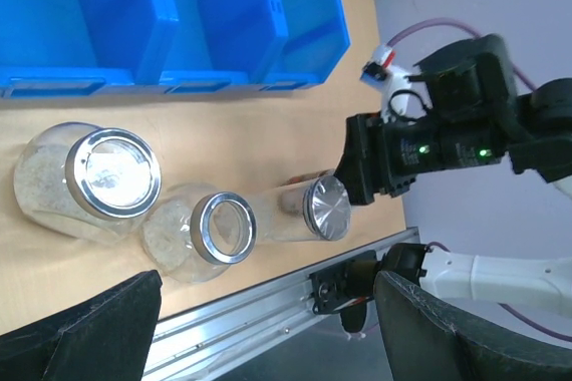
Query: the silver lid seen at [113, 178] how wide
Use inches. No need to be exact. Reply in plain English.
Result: Width-wise, the silver lid seen at [113, 178] comes in at 3in.
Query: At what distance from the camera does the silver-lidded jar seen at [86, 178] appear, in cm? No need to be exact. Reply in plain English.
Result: From the viewpoint of this photo, the silver-lidded jar seen at [86, 178] is 27cm away.
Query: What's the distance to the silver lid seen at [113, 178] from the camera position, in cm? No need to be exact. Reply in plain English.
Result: From where the picture was taken, the silver lid seen at [113, 178] is about 29cm away.
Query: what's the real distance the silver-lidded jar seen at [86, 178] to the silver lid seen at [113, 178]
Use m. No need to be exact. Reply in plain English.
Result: The Euclidean distance from the silver-lidded jar seen at [86, 178] to the silver lid seen at [113, 178] measures 0.02m.
